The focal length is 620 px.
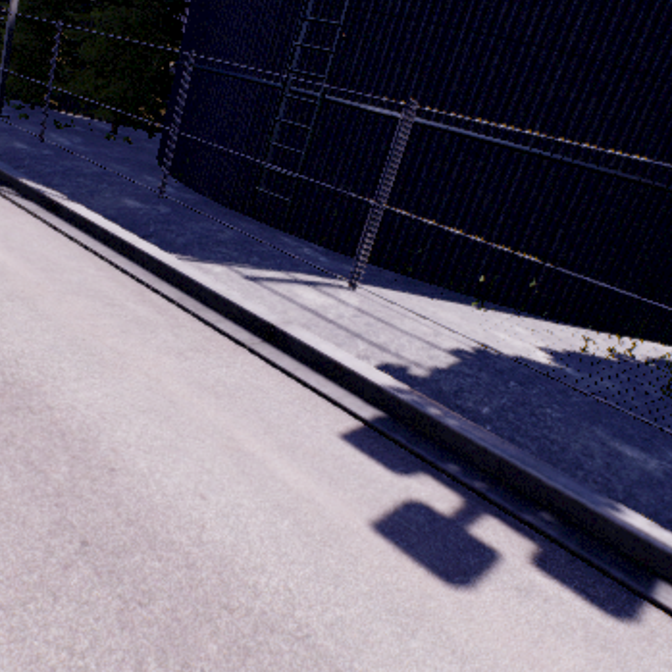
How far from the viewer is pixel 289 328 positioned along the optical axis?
733cm

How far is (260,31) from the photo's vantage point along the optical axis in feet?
43.0

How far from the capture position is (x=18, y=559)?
10.9 ft

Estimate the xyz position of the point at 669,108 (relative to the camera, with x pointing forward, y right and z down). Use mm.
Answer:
(11837, 5796, -4128)

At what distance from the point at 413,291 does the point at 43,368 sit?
7751 mm

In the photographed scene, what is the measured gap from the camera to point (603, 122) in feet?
38.6

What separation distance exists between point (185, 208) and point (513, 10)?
23.6 feet

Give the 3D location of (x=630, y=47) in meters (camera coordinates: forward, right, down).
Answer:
(11.35, 5.01, -5.09)

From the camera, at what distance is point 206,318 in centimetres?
738

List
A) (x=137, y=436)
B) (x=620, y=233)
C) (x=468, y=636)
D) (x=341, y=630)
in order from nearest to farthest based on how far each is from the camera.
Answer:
1. (x=341, y=630)
2. (x=468, y=636)
3. (x=137, y=436)
4. (x=620, y=233)

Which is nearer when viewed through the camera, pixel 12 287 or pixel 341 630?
pixel 341 630

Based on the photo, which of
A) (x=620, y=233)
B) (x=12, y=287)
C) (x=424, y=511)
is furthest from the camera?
(x=620, y=233)

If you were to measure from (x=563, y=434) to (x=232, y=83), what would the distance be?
10.6 m

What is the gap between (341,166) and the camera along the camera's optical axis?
497 inches

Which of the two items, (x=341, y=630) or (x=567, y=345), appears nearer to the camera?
(x=341, y=630)

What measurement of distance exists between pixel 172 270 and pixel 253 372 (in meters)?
2.45

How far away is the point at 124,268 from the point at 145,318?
1.56 m

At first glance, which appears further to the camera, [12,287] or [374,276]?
[374,276]

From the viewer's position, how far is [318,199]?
12963 mm

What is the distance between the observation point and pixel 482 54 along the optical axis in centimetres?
1145

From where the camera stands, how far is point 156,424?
5032 mm

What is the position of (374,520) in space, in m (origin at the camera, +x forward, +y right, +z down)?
(4.90, 0.24, 1.37)

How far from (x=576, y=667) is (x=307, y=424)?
2670mm
